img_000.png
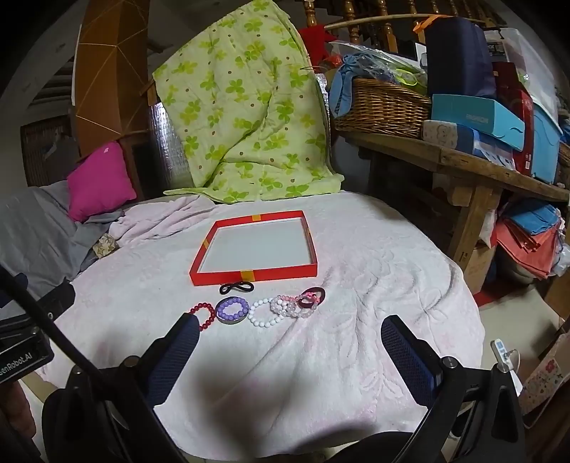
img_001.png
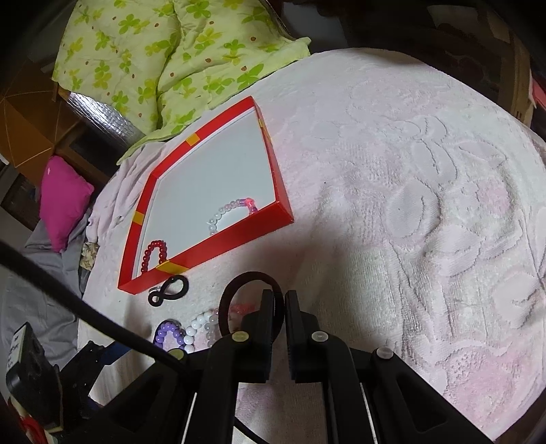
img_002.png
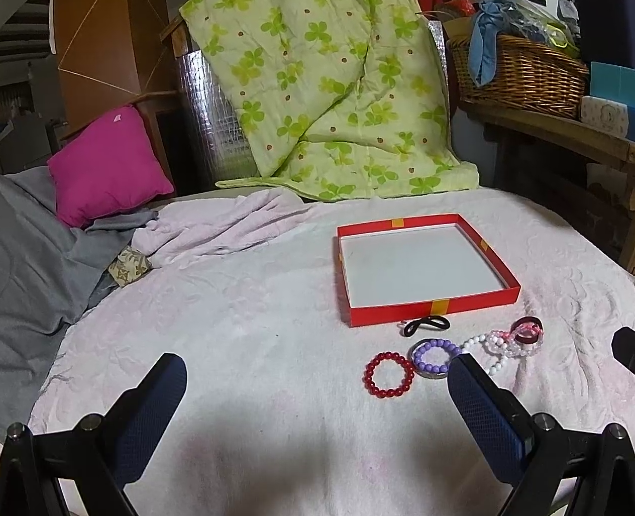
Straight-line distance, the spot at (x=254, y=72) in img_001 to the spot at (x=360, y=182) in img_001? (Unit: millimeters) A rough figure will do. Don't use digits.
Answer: five hundred five millimetres
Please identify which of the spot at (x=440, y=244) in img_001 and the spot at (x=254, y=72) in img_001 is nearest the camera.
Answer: the spot at (x=440, y=244) in img_001
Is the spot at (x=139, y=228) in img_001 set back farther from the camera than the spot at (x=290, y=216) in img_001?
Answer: yes
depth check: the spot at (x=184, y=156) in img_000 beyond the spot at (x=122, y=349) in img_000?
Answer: yes
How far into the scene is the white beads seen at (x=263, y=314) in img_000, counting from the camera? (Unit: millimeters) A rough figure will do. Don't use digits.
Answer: three hundred sixty-one millimetres
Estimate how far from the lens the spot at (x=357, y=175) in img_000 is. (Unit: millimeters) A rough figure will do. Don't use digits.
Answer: one thousand one hundred ninety millimetres
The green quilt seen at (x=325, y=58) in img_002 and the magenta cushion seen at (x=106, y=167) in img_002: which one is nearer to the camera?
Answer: the magenta cushion
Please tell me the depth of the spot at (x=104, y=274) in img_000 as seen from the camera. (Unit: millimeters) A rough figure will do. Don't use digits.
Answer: five hundred thirteen millimetres
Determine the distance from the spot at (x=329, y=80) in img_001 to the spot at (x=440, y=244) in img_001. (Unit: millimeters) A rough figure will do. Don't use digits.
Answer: three hundred twenty-one millimetres
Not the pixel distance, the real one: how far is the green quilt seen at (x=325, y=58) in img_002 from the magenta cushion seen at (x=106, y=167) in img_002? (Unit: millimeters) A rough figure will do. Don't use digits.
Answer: seven hundred eighty-five millimetres
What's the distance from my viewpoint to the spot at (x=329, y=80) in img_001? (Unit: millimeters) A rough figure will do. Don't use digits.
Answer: two hundred seventy-two millimetres
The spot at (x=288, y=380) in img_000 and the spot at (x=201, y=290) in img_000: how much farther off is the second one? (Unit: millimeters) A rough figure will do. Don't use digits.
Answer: one hundred sixty-eight millimetres
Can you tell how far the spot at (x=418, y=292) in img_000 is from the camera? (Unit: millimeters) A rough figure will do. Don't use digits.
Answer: three hundred sixty-five millimetres
